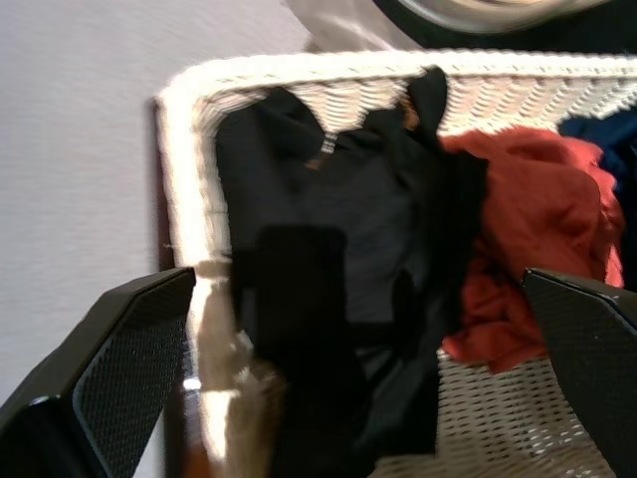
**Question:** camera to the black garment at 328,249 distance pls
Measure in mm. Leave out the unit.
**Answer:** 243

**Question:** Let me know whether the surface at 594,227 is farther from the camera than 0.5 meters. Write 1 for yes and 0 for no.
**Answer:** 0

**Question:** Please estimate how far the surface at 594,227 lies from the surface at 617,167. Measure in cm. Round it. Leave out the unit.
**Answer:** 8

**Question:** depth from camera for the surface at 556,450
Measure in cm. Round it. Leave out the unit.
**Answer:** 27

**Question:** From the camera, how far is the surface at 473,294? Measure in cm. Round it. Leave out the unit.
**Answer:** 28

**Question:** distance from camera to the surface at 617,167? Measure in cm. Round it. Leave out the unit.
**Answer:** 30

